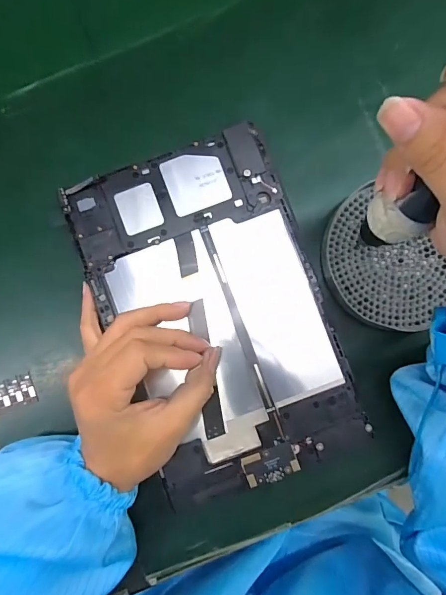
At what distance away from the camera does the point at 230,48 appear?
0.32 meters

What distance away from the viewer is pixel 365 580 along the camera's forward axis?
295mm

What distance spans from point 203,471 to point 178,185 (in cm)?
20.2

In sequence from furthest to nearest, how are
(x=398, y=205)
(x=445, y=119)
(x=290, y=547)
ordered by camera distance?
(x=290, y=547) → (x=398, y=205) → (x=445, y=119)

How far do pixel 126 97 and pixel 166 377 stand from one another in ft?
0.74

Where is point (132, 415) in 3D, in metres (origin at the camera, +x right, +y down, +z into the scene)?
(-0.053, 0.070, 0.220)

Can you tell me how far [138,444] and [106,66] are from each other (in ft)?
0.93

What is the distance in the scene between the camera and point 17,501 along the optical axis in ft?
0.75

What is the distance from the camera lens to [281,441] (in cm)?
26.1

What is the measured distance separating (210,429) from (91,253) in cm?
14.9

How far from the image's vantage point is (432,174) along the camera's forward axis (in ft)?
0.53

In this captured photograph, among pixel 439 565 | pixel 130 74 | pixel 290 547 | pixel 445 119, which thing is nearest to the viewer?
pixel 445 119

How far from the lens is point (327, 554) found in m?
0.33

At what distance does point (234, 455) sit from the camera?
261 millimetres

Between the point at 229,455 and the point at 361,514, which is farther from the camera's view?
the point at 361,514

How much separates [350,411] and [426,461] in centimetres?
5.5

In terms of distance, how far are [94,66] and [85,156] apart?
0.215 feet

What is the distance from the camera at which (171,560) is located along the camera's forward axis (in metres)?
0.28

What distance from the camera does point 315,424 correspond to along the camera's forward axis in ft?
0.86

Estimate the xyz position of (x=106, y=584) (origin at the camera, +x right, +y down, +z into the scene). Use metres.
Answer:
(-0.077, 0.190, 0.243)

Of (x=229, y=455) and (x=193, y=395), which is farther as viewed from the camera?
(x=229, y=455)

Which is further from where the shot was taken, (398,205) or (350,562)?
(350,562)

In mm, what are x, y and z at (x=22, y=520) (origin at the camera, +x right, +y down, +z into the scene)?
(-120, 133, 220)
